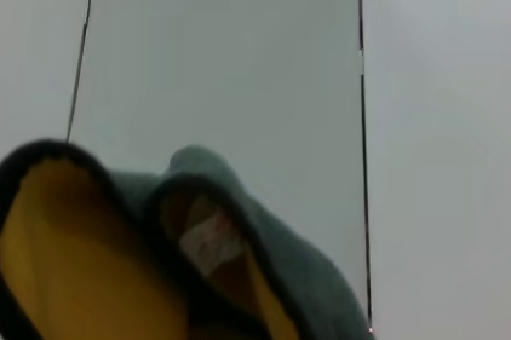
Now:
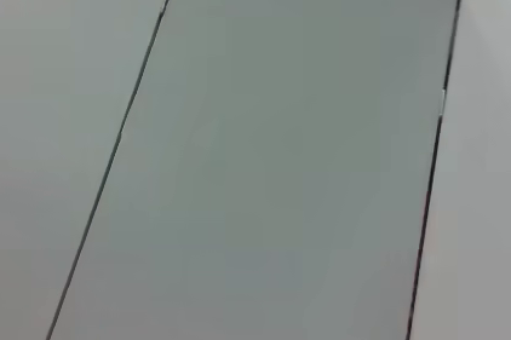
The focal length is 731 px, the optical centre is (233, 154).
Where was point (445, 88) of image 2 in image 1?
[361, 50]
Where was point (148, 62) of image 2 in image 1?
[81, 72]
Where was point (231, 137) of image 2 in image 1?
[173, 128]
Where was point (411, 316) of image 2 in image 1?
[367, 262]
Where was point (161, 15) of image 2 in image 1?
[85, 27]
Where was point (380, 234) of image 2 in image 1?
[326, 192]
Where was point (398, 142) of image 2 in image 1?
[328, 106]
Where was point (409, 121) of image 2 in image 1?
[335, 85]
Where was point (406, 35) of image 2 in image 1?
[317, 7]
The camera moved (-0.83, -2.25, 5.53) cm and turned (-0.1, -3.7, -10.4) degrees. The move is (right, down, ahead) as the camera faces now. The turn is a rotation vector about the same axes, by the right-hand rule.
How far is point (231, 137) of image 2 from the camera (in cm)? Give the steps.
Match in image 1: (173, 128)
Lens distortion: small
With the camera's turn undone = (173, 128) rotated by (0.1, 3.7, 10.4) degrees = (226, 121)
Shift in y = 121 - 137 = -16 px
Pixels from centre = 121 - 154 = -33 px
Depth = (focal length * move down - pixels from centre * move ahead) / shift = (731 * (-2.25) - (-33) * 5.53) / (-16) = (-1644.75 - (-182.49)) / (-16) = -1462.26 / (-16) = 91.4 cm
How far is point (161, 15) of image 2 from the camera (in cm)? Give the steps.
Match in image 1: (85, 27)
Lens distortion: small
With the camera's turn undone = (85, 27) rotated by (0.1, 3.7, 10.4) degrees = (158, 7)
Shift in y = 7 - 15 = -8 px, too small to triangulate
Depth by eye: about 92.7 cm
